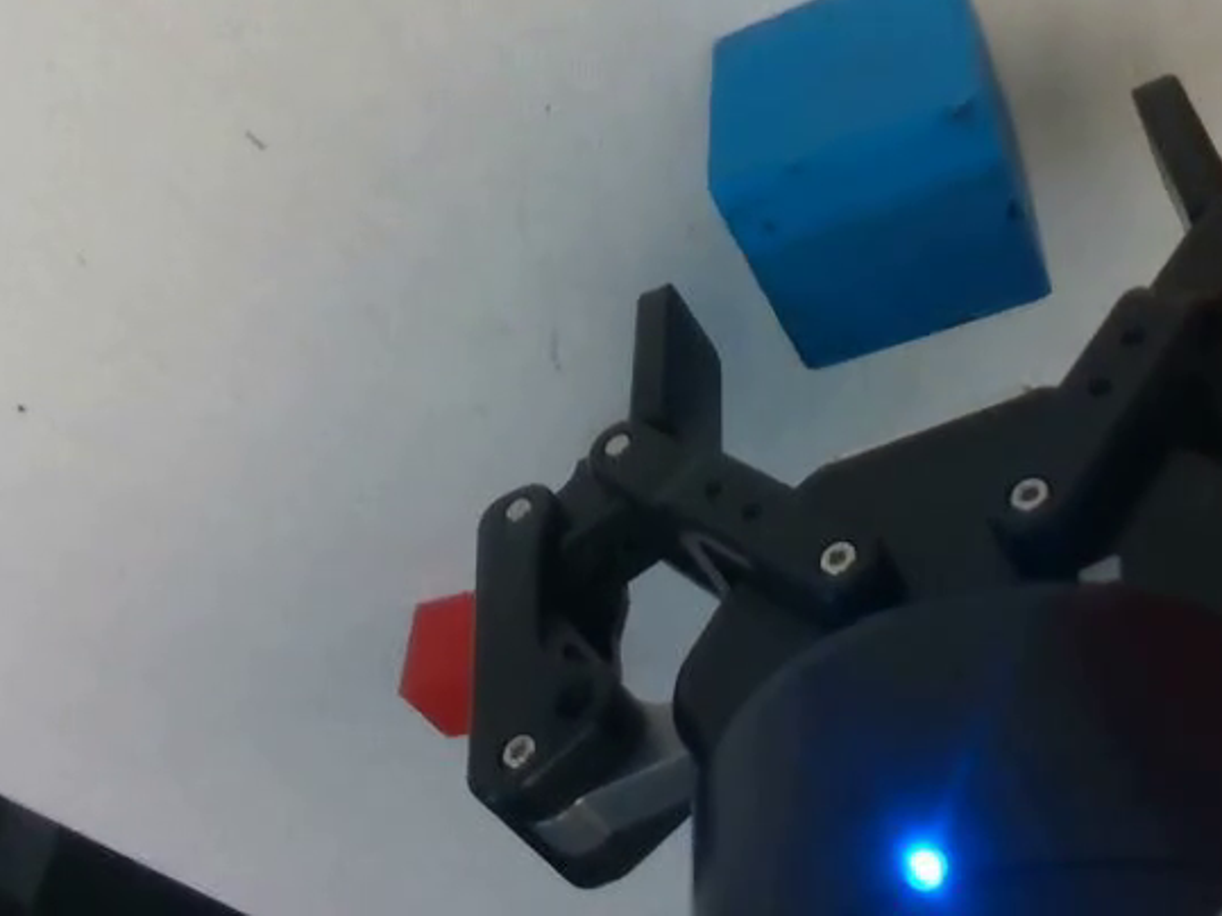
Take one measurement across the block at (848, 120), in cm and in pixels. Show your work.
Real size ≈ 6.7 cm
Edges: (809, 2), (920, 335)
Size in the image = √((920 - 809)² + (335 - 2)²) = 351 px
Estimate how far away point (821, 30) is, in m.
0.259
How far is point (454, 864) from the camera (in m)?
0.534
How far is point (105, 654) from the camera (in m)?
0.433
